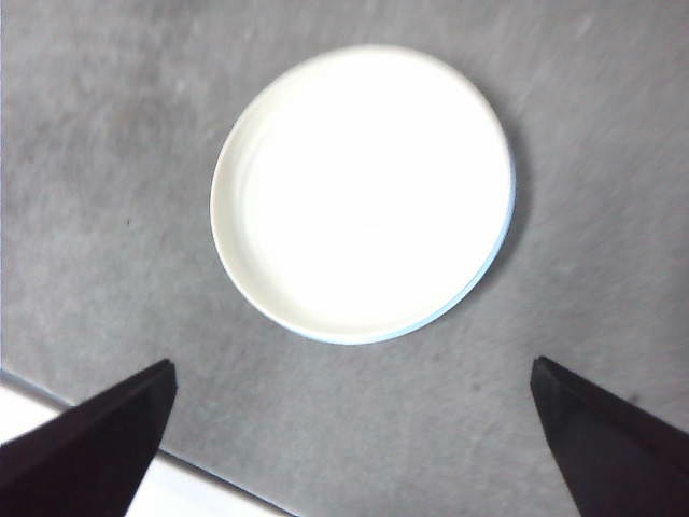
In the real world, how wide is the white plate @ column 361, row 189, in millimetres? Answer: About 205 millimetres across.
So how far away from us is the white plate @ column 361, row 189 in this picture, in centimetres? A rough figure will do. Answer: About 35 centimetres from the camera.
